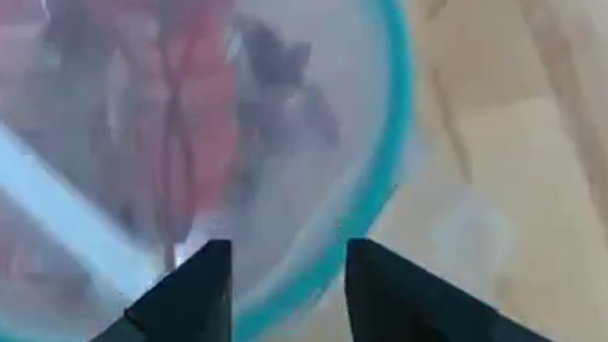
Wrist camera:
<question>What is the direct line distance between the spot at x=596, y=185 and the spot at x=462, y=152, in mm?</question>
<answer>about 55 mm</answer>
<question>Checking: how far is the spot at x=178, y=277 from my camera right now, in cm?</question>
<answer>about 8.5 cm</answer>
